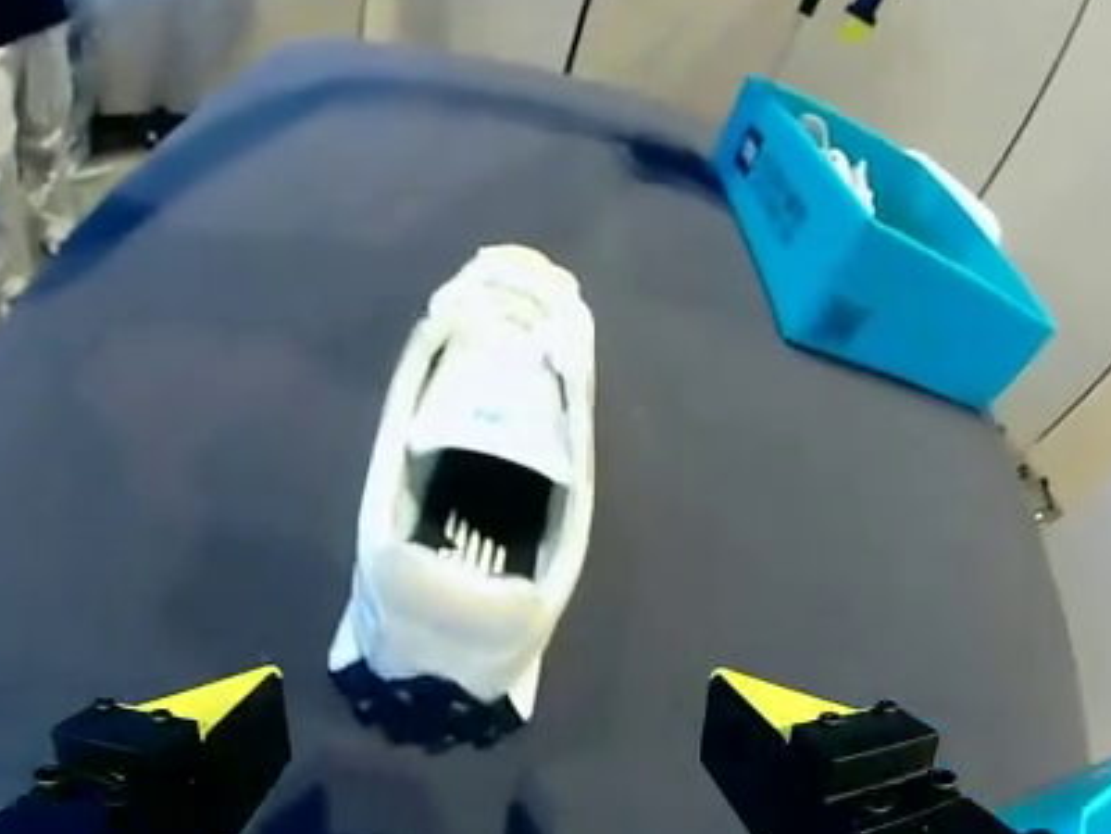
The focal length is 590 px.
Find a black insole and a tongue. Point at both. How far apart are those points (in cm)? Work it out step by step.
Black insole: pixel (501, 499), depth ≈ 27.1 cm
Tongue: pixel (490, 401), depth ≈ 23.3 cm
Gap across the image ≈ 4.1 cm
Depth gap = 27.1 − 23.3 = 3.8 cm
Distance = √(gap across the image² + depth gap²) = √(4.1² + 3.8²) = 5.6 cm
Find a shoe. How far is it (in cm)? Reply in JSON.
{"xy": [470, 624], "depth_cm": 17.0}
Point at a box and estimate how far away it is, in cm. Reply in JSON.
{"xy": [901, 290], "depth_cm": 39.0}
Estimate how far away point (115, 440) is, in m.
0.291
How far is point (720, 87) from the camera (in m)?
1.430
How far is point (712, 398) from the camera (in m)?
0.398
